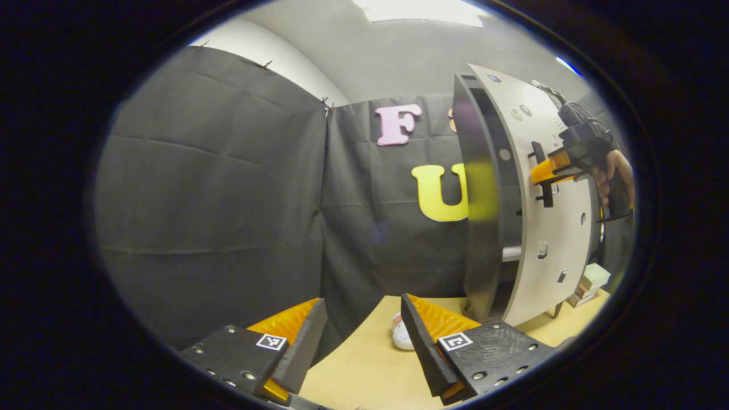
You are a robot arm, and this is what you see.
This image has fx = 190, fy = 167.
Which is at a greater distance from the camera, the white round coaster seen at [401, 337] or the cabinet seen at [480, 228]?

the cabinet

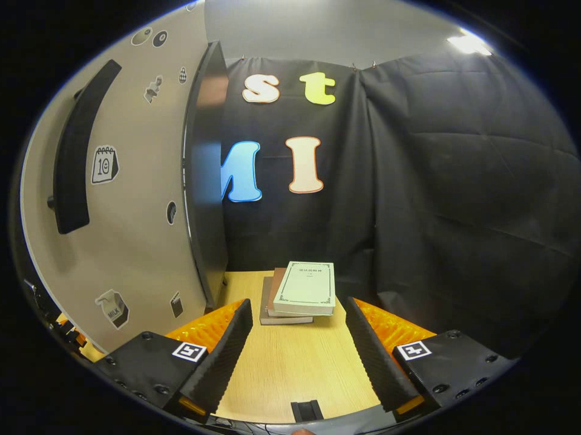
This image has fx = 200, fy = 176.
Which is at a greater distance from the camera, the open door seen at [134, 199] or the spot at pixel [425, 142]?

the spot at pixel [425, 142]

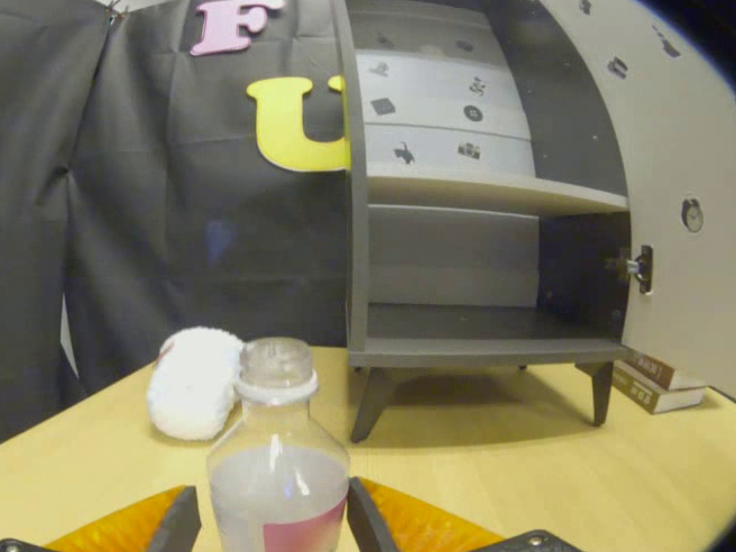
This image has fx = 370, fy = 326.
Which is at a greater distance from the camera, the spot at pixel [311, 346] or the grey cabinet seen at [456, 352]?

the spot at pixel [311, 346]

